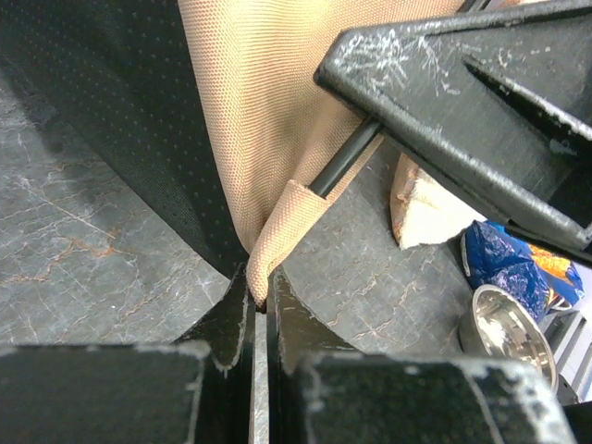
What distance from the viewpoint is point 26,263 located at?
261mm

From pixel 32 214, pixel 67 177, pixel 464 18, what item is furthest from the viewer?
pixel 67 177

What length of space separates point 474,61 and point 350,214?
393 millimetres

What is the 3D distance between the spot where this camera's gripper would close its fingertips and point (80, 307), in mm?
186

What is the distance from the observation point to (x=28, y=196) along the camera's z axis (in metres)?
0.286

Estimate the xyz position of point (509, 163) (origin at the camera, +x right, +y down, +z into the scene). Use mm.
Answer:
(58, -16, 112)

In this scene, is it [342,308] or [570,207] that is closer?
[570,207]

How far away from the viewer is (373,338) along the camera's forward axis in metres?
0.408

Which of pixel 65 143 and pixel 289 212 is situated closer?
pixel 289 212

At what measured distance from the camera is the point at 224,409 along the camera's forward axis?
48 mm

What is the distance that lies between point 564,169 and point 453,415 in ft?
0.355

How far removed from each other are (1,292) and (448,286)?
0.483 meters

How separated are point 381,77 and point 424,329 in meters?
0.407

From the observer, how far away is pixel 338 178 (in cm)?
11.8

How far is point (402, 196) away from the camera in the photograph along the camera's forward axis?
510mm

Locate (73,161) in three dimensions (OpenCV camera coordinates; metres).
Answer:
(-0.187, -0.051, 0.323)

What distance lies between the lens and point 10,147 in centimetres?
29.8

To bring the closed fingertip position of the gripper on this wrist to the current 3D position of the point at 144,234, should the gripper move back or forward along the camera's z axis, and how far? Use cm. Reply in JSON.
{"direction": "forward", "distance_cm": 17.5}

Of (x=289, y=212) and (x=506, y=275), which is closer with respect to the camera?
(x=289, y=212)

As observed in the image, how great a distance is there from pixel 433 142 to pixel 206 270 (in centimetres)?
26.7

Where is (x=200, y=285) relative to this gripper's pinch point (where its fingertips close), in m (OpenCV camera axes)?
(-0.068, 0.034, 0.180)

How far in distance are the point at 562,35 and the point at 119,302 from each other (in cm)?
28.6

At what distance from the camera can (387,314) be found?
438mm

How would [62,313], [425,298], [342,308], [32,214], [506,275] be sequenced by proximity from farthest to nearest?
[506,275]
[425,298]
[342,308]
[32,214]
[62,313]

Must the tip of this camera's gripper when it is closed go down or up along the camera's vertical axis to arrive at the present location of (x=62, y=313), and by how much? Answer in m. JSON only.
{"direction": "down", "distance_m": 0.043}

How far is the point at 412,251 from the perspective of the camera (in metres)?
0.529

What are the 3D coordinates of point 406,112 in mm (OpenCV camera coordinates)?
(29, -29, 107)
